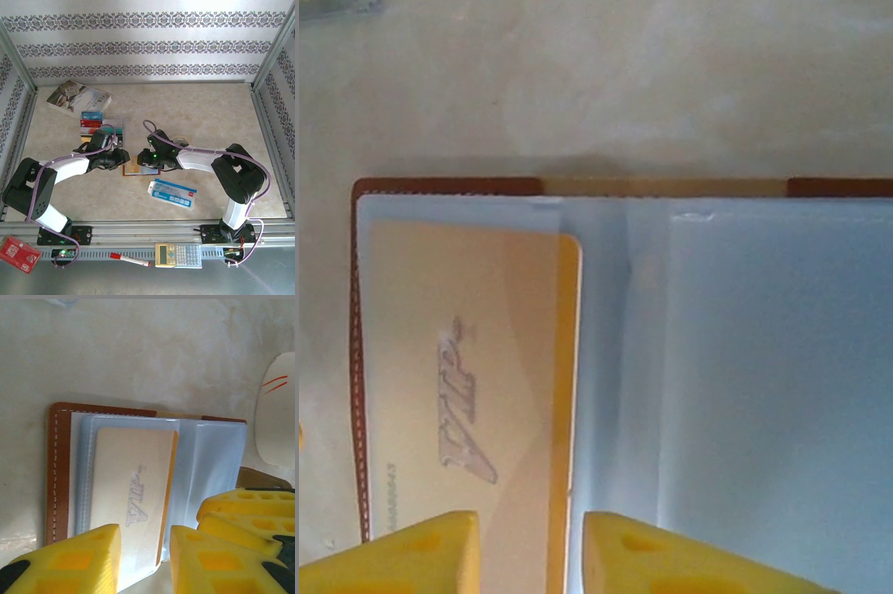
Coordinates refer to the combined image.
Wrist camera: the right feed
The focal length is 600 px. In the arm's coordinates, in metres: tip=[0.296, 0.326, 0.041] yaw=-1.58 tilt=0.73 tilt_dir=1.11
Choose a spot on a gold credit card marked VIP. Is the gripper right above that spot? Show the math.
Gold credit card marked VIP: pixel (466, 383)
Spot straight below the gripper: (597, 498)
Offset right in the picture ~ -0.031 m
Offset up in the picture ~ 0.017 m
Picture right, in the arm's axes = (cos(yaw), sin(yaw)) = (cos(-1.58), sin(-1.58)) = (-0.009, -1.000)
Picture up, in the arm's axes = (-sin(yaw), cos(yaw)) = (1.000, -0.009)
Move = offset right * picture right + offset up * picture up = -0.031 * (-0.009, -1.000) + 0.017 * (1.000, -0.009) = (0.017, 0.031) m
Goal = tip + move = (0.296, 0.326) + (0.017, 0.031) = (0.313, 0.357) m
Distance to move = sqrt(0.017**2 + 0.031**2) = 0.035 m
Lined up (within 0.02 m)? 0.035 >= 0.02, so no
